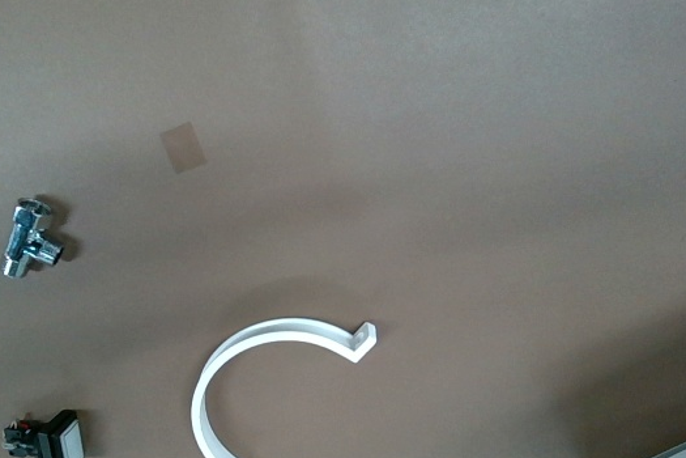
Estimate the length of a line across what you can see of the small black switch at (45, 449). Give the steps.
Physical size ≈ 5.7 cm
Edge pixels: (17, 456), (82, 441)
Size in the image = sqrt((82 - 17)^2 + (456 - 441)^2) = 67 px
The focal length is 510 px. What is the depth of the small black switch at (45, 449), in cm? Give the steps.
Depth = focal length * physical size / size in the image = 510 * 5.7 / 67 = 43.4 cm
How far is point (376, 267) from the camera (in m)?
0.381
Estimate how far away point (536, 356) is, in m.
0.408
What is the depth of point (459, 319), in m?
0.397
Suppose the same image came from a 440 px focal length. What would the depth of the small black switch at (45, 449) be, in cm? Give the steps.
Depth = focal length * physical size / size in the image = 440 * 5.7 / 67 = 37.4 cm
